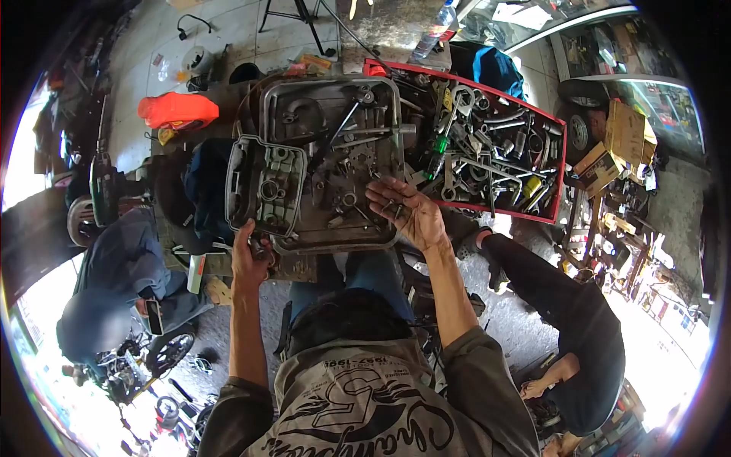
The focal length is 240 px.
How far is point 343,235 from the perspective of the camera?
54.8 cm

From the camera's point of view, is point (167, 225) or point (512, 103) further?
point (167, 225)

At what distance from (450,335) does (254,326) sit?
0.354 metres

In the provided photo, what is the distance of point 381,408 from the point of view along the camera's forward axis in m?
0.232

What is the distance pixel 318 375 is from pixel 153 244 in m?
0.894

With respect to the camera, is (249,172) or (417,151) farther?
(417,151)

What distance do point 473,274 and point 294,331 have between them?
1.275m

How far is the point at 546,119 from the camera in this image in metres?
0.457

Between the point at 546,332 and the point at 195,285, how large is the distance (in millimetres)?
2709

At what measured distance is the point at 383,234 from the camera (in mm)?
549

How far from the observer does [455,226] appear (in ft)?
3.915

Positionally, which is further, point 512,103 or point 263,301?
point 263,301

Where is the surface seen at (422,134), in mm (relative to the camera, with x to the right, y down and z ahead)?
(147, -250, 494)

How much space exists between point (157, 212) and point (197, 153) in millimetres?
320

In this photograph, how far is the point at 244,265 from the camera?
0.376 metres

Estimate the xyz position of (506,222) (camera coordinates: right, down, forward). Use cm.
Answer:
(91.8, -12.0, 125.8)

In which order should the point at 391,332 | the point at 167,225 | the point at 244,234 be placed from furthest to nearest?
1. the point at 167,225
2. the point at 391,332
3. the point at 244,234

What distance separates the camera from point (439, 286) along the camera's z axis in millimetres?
400

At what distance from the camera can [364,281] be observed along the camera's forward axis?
58.4 cm

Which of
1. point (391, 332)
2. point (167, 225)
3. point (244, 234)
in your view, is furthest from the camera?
point (167, 225)

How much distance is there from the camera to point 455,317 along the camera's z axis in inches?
14.54

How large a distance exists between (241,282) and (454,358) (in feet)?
1.318

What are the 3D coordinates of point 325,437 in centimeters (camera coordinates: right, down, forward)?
(-3.8, 21.4, 18.7)
